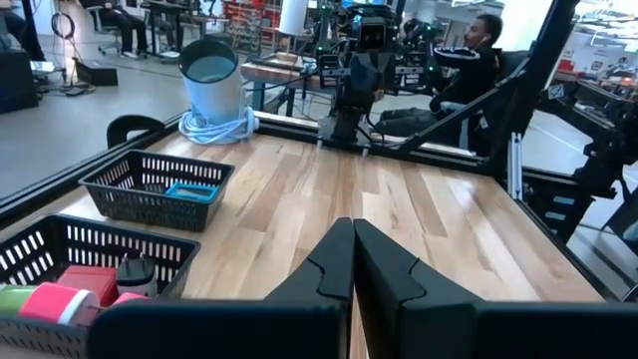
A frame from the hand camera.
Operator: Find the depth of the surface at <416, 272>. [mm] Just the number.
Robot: 69
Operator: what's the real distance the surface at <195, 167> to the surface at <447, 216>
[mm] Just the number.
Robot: 401
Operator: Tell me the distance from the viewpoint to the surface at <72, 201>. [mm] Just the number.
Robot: 425
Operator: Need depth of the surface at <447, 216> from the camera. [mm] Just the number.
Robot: 525
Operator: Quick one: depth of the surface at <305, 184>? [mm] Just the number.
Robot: 557
